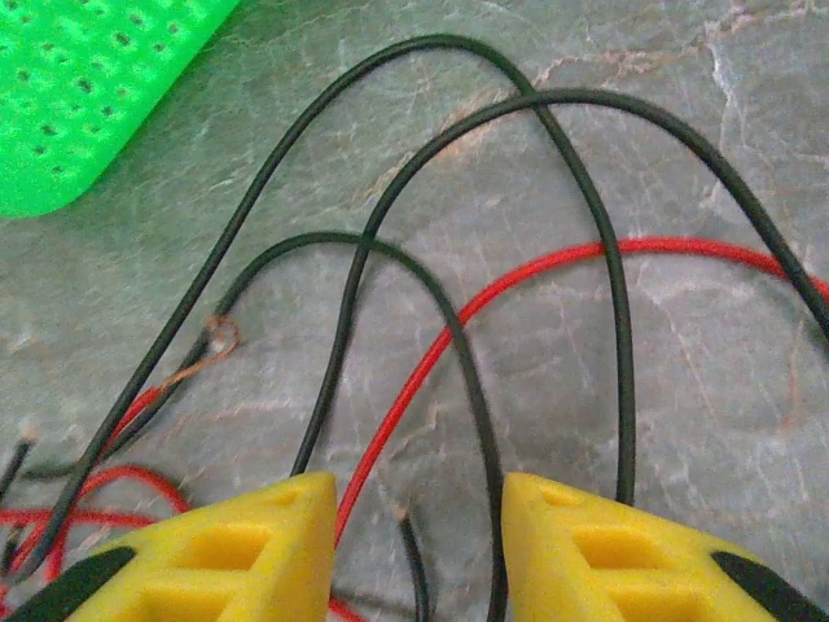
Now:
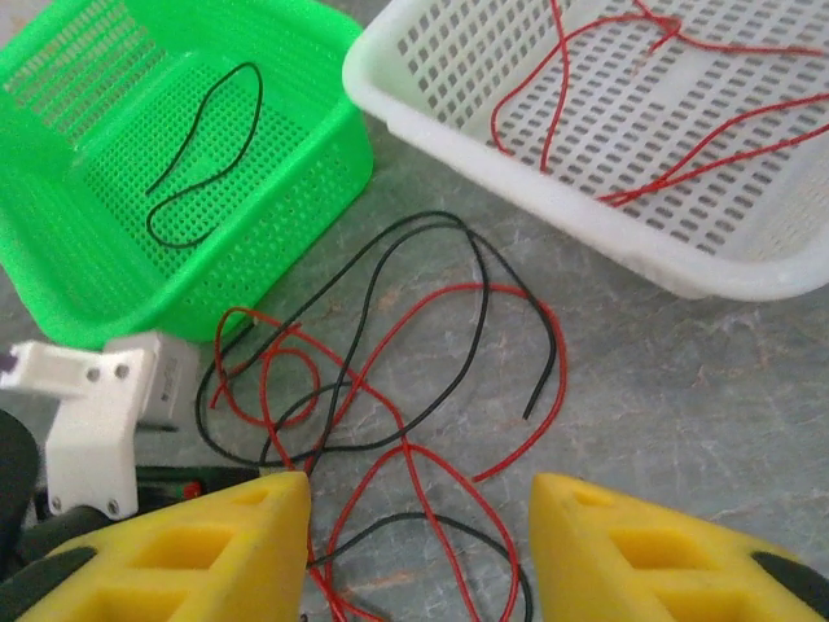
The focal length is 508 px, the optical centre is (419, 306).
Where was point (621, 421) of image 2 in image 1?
out of view
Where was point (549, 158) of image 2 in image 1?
out of view
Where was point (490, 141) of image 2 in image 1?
out of view
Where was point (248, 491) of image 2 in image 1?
on the gripper
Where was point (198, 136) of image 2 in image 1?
out of view
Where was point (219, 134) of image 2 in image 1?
out of view
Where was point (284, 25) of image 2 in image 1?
out of view
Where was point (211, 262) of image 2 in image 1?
out of view
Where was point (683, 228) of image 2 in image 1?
out of view
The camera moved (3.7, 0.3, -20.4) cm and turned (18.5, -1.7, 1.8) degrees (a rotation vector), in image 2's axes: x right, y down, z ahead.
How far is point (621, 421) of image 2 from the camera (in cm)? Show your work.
In image 1: out of view, so can't triangulate
Estimated depth ≈ 27.1 cm
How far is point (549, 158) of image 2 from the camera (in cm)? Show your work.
In image 1: out of view, so can't triangulate
Estimated depth ≈ 34.0 cm
